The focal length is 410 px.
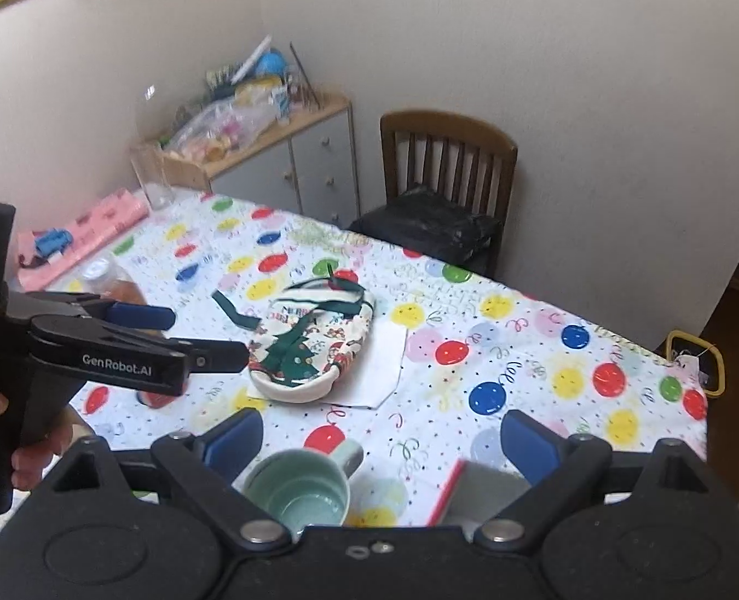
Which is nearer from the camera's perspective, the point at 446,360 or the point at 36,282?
the point at 446,360

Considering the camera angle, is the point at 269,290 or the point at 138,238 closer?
the point at 269,290

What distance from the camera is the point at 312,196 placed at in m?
1.197

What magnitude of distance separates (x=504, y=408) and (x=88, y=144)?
1.096m

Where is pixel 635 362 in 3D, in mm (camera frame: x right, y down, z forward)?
(323, 74, 416)

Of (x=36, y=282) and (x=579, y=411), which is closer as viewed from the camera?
(x=579, y=411)

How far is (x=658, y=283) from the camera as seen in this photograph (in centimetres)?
100.2

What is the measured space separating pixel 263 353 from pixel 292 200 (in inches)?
30.67

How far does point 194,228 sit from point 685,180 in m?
1.164

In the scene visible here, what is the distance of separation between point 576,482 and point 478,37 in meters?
1.118

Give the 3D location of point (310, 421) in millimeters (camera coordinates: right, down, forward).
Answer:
(-61, 125, 404)

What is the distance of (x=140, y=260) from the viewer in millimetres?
664

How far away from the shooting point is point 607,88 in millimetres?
784

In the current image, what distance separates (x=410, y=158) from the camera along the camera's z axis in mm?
1213

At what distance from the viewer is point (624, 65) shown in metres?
0.723

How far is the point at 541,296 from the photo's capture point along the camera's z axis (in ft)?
4.175

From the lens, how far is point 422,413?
15.82 inches
